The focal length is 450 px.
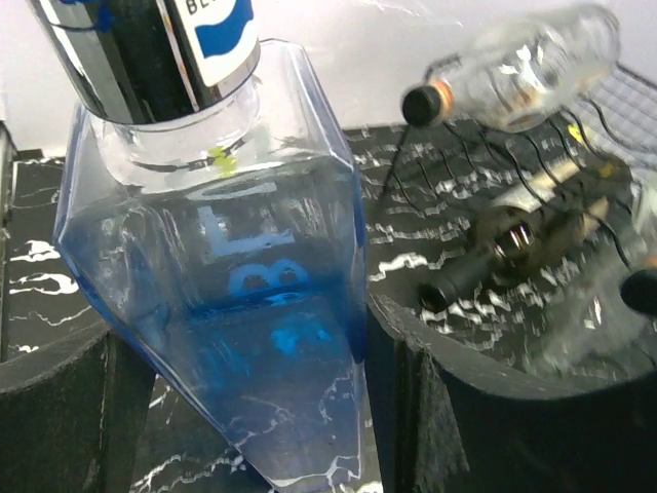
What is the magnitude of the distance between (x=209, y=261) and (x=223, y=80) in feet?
0.107

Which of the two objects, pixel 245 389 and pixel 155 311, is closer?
pixel 155 311

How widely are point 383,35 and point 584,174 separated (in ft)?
0.859

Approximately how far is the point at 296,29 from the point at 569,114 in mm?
443

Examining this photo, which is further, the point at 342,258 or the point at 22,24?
the point at 22,24

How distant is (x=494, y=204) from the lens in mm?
420

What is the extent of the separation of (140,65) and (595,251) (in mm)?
547

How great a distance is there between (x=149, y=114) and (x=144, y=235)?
0.022 m

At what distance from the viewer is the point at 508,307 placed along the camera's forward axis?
0.436 m

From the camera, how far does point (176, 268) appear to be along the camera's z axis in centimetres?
8.2

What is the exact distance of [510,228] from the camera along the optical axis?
1.311 feet

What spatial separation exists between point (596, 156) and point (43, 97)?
0.577 meters

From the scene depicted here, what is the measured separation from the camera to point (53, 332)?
97 mm

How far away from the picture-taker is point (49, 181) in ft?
1.352

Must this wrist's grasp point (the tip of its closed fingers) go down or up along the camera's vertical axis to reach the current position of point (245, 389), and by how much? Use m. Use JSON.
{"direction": "down", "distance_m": 0.019}

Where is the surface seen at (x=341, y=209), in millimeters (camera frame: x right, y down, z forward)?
(2, -7, 81)

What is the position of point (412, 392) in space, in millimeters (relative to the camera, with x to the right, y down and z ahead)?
(18, 32, 98)

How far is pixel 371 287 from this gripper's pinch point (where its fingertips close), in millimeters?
277

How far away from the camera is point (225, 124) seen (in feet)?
0.235

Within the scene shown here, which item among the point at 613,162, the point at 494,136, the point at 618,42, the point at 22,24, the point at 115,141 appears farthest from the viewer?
the point at 494,136

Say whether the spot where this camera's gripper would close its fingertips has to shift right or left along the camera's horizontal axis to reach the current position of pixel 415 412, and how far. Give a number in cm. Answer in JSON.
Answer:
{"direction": "right", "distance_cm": 4.0}

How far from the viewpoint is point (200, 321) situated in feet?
0.301

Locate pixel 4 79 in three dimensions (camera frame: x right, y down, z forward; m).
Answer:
(-0.312, -0.161, 0.400)

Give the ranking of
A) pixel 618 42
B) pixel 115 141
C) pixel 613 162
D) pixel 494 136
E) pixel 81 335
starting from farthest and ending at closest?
pixel 494 136
pixel 613 162
pixel 618 42
pixel 81 335
pixel 115 141

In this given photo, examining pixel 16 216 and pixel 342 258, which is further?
pixel 16 216

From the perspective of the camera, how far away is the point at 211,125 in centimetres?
7.1

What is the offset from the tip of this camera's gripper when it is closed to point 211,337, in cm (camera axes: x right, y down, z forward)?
(-0.4, 0.1, -5.1)
